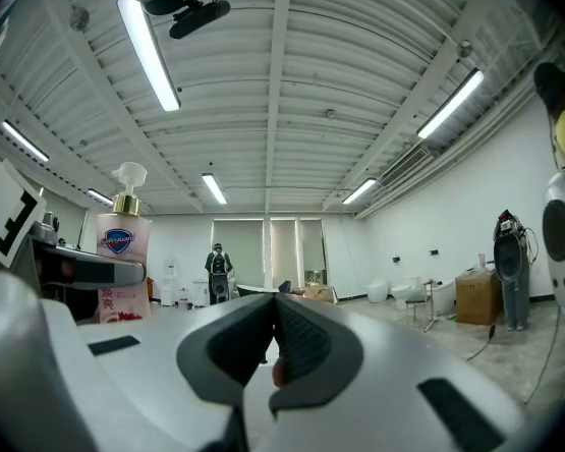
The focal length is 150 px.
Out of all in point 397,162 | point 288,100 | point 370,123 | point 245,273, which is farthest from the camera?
point 245,273

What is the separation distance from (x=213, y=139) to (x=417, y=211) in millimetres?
4592

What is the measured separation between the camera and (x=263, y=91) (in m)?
1.426

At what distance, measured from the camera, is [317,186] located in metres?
3.799

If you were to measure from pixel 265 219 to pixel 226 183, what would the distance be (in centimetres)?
189.7

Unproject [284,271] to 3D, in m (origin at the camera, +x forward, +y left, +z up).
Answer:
(4.678, -0.068, -1.406)

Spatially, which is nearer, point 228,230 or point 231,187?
point 231,187

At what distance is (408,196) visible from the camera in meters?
3.297

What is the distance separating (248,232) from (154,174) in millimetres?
3079

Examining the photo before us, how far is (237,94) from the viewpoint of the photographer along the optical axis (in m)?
1.421

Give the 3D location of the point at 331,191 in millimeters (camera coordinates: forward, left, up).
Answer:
(4087, -1353, 933)

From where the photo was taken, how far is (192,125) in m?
1.744

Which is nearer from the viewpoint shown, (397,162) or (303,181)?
(397,162)

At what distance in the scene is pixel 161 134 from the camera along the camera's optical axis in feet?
5.683

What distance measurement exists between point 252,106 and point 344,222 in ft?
15.143

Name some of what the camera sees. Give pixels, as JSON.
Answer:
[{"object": "bottle", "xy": [120, 238]}]

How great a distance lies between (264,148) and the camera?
2.388 metres

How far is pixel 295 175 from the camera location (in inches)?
128.26
